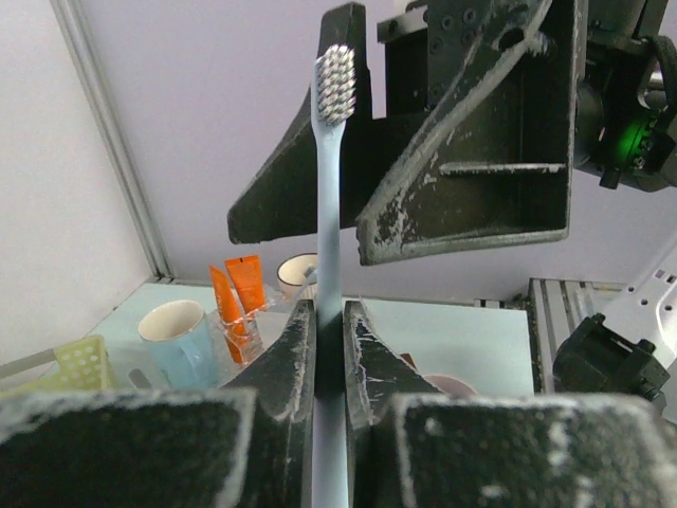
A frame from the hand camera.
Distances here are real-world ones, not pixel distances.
Can you measure pixel (65, 194) to pixel (7, 44)? -> I get 0.225 meters.
Could you check which is nearer to the camera, pixel (164, 69) or pixel (284, 196)? -> Should be pixel (284, 196).
How far off is pixel (65, 194) from whoever took this picture? -> About 0.747 meters from the camera.
How far is pixel (5, 248) from where the picture was taken? -> The camera is 0.655 meters from pixel (5, 248).
